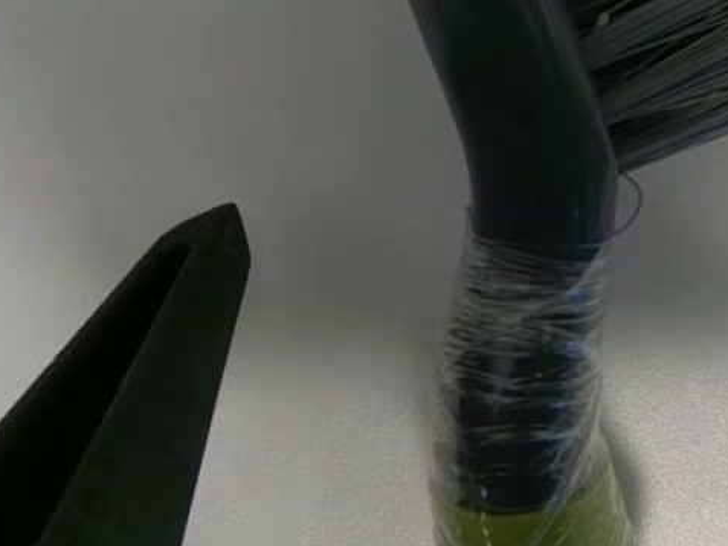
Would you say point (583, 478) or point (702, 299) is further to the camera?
point (702, 299)

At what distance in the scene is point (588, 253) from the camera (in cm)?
10.1

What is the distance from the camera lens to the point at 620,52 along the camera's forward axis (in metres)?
0.096

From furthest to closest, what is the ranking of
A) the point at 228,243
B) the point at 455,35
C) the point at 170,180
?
1. the point at 170,180
2. the point at 228,243
3. the point at 455,35

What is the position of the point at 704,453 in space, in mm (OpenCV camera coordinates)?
(49, 26, 136)

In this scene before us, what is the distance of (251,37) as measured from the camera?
13.2 centimetres

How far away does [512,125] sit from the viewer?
0.095 metres

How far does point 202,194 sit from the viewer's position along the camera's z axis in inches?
5.40

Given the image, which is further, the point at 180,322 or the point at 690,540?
the point at 690,540

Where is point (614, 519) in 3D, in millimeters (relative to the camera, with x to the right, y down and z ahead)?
(30, 30, 114)

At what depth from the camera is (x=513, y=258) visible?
0.103m

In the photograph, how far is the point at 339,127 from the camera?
0.436ft

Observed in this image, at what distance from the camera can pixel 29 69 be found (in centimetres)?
13.6

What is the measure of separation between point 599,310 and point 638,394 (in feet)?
0.116

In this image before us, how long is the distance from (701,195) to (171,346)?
0.072m

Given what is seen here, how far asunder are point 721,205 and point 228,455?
7.7 centimetres

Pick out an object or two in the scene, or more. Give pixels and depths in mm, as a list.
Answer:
- brush (512, 176): 98 mm

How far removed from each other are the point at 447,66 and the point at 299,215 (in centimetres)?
4.6
